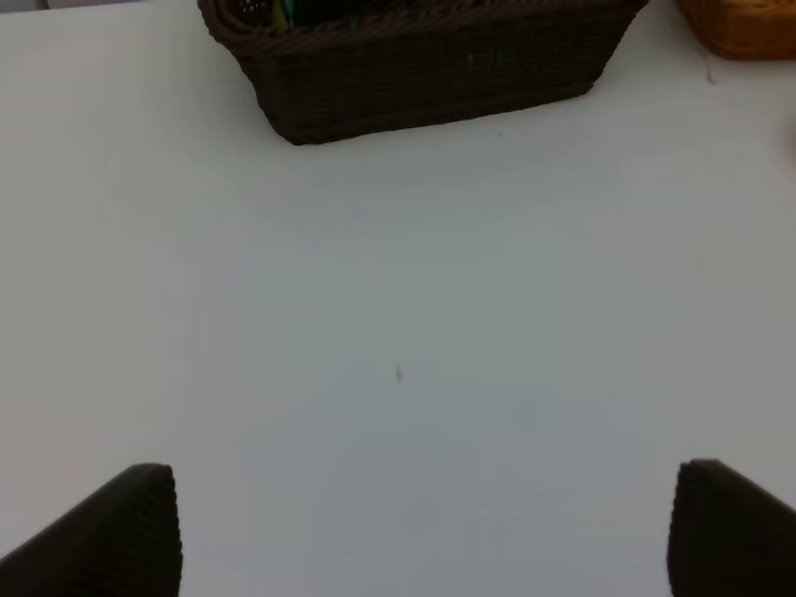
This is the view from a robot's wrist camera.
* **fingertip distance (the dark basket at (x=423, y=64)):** 0.403 m.
